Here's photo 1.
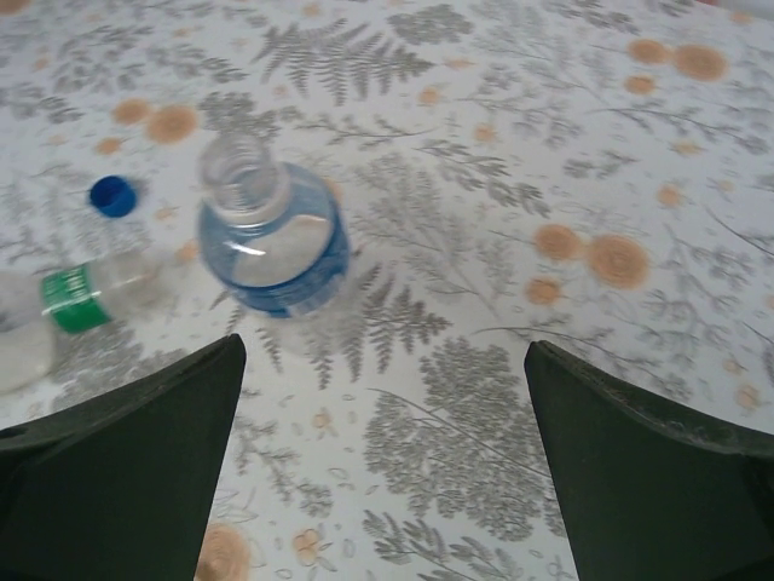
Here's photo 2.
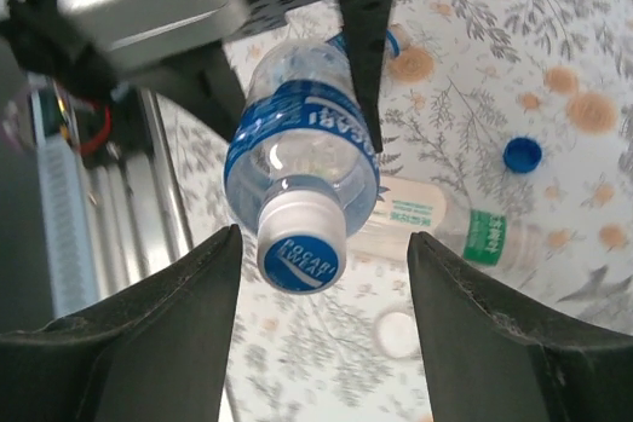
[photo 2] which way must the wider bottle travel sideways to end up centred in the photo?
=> left
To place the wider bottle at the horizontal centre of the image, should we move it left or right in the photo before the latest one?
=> right
